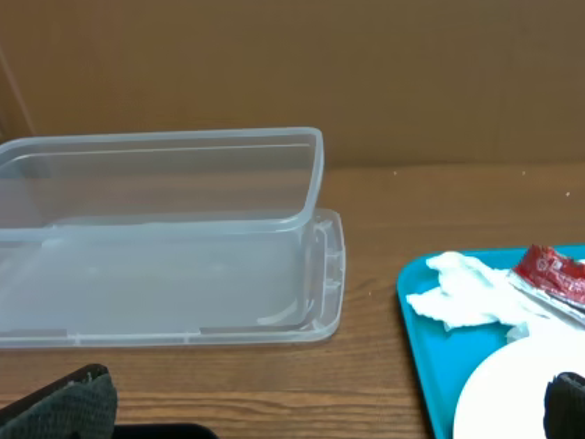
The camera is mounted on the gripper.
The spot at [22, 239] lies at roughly 0.315 m from the camera.
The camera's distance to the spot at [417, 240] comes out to 0.441 m.
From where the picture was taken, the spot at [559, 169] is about 0.552 m away.
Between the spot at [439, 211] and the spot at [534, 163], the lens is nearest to the spot at [439, 211].
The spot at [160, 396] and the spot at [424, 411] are 0.173 m apart.
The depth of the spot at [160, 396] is 0.307 m.
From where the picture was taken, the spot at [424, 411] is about 0.271 m away.
